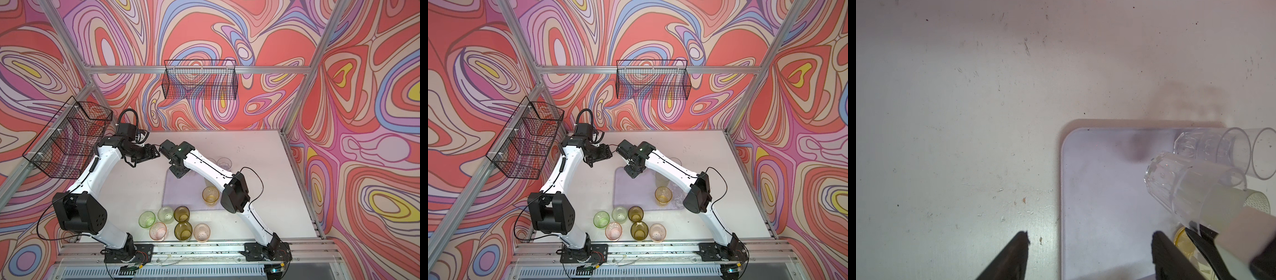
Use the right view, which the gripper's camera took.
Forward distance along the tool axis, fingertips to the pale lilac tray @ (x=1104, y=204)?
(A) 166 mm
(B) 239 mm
A
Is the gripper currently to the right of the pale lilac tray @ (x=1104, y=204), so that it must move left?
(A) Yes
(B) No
B
